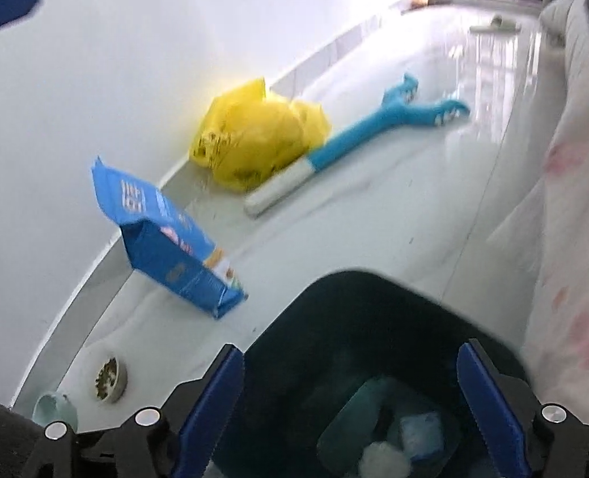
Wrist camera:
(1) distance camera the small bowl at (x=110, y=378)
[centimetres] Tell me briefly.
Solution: It's about 65.3cm away.
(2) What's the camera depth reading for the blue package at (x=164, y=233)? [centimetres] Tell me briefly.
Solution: It's roughly 50.2cm from the lens.
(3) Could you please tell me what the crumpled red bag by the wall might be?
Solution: The crumpled bag-like item by the wall is actually yellow, not red.
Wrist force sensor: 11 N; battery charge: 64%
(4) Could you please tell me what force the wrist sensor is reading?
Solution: The wrist force sensor is reading 11 N.
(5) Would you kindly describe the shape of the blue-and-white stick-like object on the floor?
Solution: It is long and straight, with a forked end.
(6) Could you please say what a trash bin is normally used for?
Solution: A trash bin is normally used for holding rubbish until it is emptied.
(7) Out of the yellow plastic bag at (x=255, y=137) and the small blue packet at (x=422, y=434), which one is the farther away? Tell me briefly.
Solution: Looks like the yellow plastic bag.
